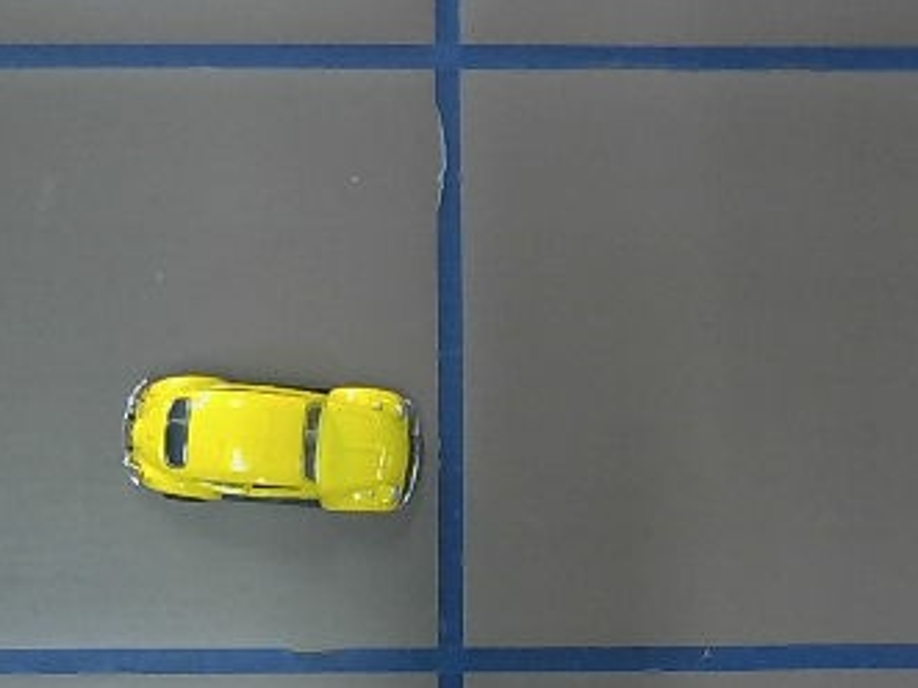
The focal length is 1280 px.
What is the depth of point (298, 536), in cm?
51.3
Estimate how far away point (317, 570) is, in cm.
51.3
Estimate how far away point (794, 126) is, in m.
0.51
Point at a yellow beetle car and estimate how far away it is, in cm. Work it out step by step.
Location: (206, 436)
Edge pixels: (127, 433), (420, 454)
Size in pixels = √((420 − 127)² + (454 − 433)²) = 294 px
Real size ≈ 11.3 cm
Distance from the camera = focal length × real size ÷ size in pixels = 1280 × 11.3 ÷ 294 = 49.2 cm
